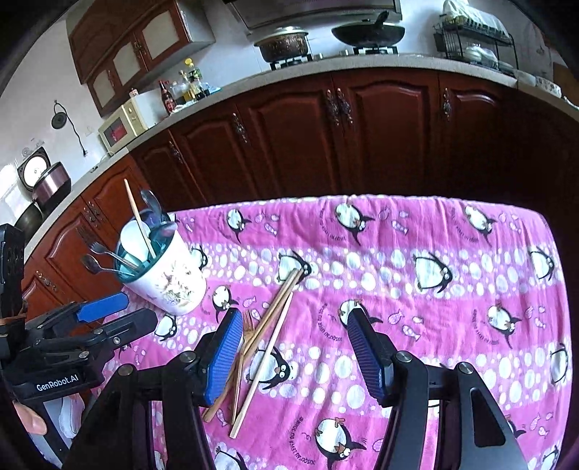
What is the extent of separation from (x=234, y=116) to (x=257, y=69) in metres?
0.602

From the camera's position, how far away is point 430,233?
25.4 centimetres

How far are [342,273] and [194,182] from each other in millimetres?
1105

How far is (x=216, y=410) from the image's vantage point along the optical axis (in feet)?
0.671

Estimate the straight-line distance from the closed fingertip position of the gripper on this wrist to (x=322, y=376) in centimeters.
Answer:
12.4

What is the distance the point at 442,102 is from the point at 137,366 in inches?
44.45

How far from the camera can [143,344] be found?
29.2 centimetres

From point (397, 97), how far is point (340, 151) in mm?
334

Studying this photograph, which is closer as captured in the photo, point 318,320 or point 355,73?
point 318,320

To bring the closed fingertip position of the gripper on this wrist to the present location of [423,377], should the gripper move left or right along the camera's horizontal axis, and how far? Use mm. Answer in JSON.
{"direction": "right", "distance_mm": 45}

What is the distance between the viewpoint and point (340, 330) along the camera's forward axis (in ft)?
0.798

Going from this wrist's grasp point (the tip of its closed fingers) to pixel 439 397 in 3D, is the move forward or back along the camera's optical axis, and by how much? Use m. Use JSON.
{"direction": "back", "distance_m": 0.072}

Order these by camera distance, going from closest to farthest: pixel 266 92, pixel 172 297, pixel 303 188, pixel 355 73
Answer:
pixel 172 297, pixel 355 73, pixel 266 92, pixel 303 188

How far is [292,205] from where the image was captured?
0.338 metres

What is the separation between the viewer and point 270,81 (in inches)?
25.10

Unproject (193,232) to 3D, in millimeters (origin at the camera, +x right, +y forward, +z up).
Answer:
(-197, 416, 50)

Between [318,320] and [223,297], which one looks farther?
[223,297]

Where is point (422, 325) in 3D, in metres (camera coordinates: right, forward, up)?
(0.148, 0.212, -0.077)

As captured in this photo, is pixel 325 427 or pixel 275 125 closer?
pixel 325 427

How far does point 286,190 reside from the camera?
40.98 inches

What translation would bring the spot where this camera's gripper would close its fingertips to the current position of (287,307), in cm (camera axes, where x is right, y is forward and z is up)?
(-0.6, 15.3, -2.8)

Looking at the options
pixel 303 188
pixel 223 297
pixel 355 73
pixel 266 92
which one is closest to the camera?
pixel 223 297

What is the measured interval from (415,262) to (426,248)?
25 millimetres

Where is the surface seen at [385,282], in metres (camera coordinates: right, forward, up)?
(0.118, 0.263, -0.032)

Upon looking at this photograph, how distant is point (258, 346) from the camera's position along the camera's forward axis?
0.256 meters

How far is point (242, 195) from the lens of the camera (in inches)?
44.15

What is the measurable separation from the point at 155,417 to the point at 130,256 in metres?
0.249
